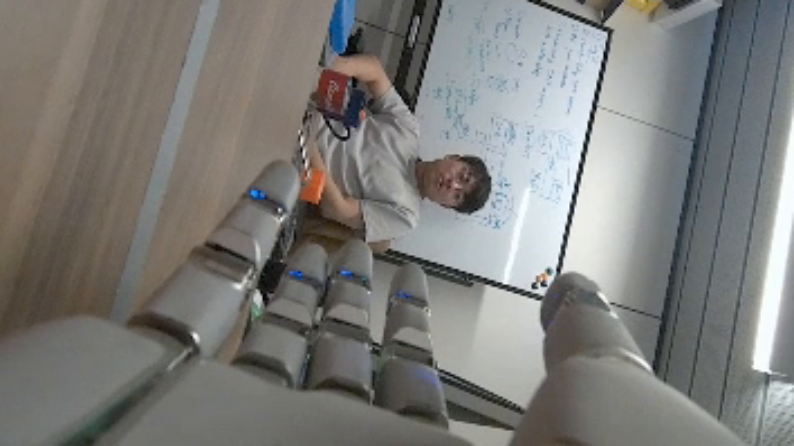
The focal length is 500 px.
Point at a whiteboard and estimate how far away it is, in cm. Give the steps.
Location: (519, 52)
Endpoints: (468, 272), (528, 1)
Size in the image = √((528 - 468)² + (272 - 1)²) = 278 px
Physical size ≈ 114.8 cm
Distance = focal length × physical size / size in the image = 500 × 114.8 / 278 = 206.5 cm
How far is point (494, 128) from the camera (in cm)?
208.3
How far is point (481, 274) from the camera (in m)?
2.032
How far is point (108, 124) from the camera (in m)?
0.193
